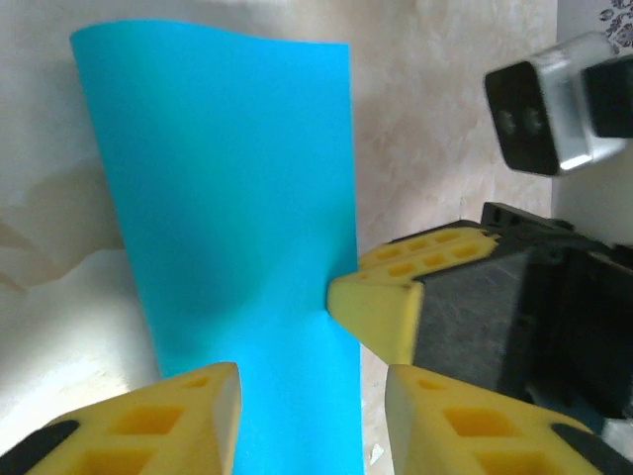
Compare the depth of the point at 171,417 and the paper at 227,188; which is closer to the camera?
the point at 171,417
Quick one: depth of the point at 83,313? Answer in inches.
approximately 4.3 in
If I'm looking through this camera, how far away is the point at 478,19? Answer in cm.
approximately 29.7 cm
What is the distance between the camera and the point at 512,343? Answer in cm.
approximately 13.0 cm
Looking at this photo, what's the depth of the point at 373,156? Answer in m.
approximately 0.208 m
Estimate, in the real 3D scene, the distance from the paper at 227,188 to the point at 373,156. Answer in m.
approximately 0.114 m
